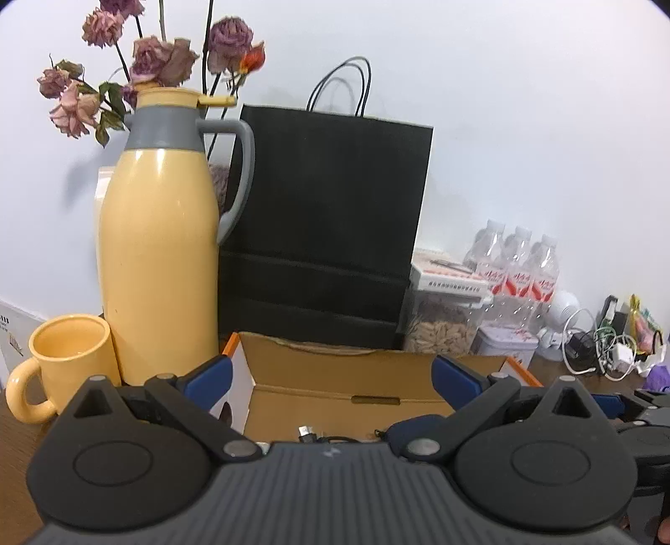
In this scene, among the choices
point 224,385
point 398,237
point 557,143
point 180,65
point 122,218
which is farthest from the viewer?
point 557,143

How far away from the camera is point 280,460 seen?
0.06 meters

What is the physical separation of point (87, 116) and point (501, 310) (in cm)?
68.6

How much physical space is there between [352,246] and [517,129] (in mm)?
385

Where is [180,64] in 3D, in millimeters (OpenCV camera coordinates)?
(-171, -242, 259)

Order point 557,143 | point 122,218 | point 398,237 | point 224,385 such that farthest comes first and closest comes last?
1. point 557,143
2. point 398,237
3. point 122,218
4. point 224,385

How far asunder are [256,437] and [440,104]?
0.54 m

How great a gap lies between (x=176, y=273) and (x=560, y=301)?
625 mm

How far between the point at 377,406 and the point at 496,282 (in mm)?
295

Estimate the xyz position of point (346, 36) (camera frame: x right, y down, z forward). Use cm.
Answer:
(2.4, -40.6, 40.5)

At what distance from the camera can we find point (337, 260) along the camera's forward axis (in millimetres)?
404

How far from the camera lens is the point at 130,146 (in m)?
0.24

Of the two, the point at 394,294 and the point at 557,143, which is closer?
the point at 394,294

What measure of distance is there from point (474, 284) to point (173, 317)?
0.35m

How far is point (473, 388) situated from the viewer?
0.327 ft

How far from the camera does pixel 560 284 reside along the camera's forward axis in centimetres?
52.9

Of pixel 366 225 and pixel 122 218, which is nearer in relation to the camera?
pixel 122 218

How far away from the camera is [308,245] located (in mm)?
402

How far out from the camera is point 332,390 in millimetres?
340

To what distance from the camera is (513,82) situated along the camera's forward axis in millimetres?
416

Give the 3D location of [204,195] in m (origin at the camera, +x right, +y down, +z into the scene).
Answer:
(-0.126, -0.083, 0.281)

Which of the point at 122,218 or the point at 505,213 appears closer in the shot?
the point at 122,218

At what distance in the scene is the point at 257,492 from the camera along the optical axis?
0.149 feet
